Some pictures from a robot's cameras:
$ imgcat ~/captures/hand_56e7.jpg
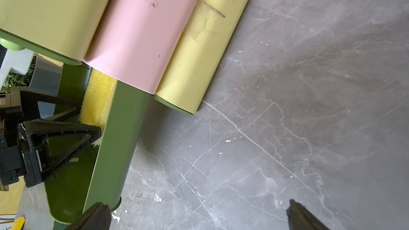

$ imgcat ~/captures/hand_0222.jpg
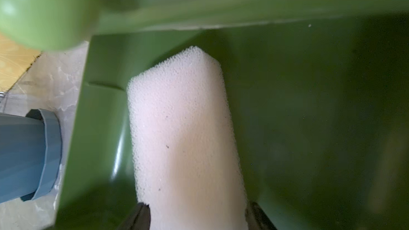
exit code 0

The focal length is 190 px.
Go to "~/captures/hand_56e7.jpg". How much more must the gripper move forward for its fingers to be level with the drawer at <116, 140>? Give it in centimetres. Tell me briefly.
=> Around 8.4 cm forward.
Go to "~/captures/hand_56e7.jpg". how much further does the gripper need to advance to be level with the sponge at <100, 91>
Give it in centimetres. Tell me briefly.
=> 17.5 cm along the approach axis.
